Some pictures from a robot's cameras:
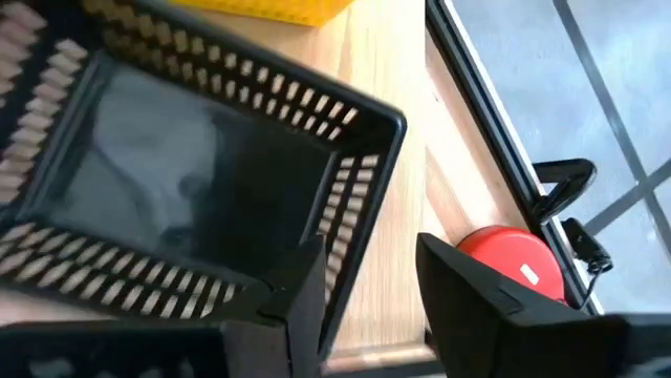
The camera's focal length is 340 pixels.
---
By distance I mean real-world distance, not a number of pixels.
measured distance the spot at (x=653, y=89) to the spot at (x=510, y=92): 0.81 meters
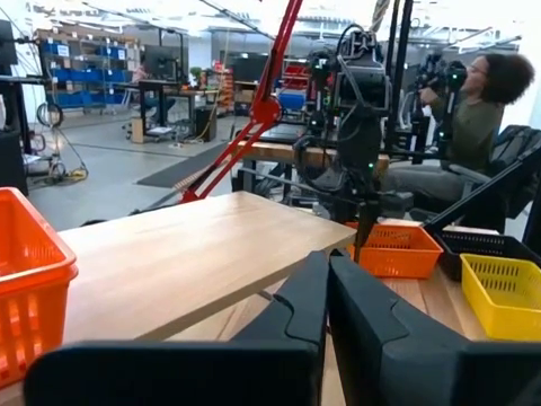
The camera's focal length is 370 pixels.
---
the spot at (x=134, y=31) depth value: 4.65 meters
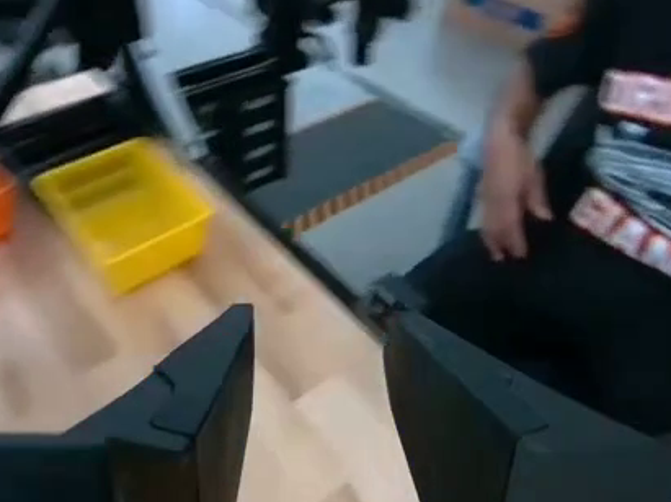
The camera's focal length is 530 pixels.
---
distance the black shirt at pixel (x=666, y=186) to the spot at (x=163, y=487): 0.80 meters
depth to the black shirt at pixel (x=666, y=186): 0.71 meters
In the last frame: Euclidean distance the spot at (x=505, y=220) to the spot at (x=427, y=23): 2.22 meters
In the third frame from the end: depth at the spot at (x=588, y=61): 1.49 meters
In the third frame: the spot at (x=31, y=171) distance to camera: 0.55 meters
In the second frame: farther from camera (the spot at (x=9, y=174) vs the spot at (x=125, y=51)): the spot at (x=125, y=51)
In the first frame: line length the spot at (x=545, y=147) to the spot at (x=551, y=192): 1.22 meters
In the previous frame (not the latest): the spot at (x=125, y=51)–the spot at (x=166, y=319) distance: 5.24 meters
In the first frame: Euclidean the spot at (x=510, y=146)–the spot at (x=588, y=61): 1.52 meters
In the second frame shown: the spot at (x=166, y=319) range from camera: 0.25 meters
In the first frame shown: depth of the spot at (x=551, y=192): 0.38 meters
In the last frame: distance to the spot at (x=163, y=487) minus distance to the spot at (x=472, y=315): -0.86 meters
